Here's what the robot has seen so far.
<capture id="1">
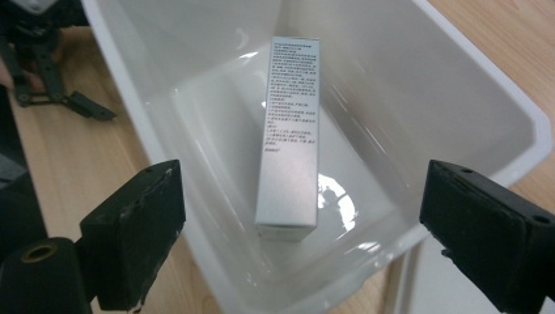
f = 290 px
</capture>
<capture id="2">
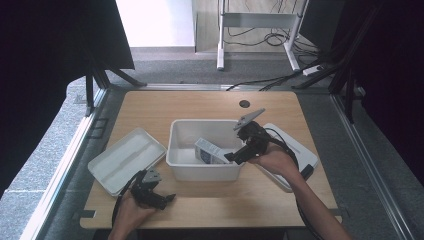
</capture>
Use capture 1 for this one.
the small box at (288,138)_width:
3.3 cm.
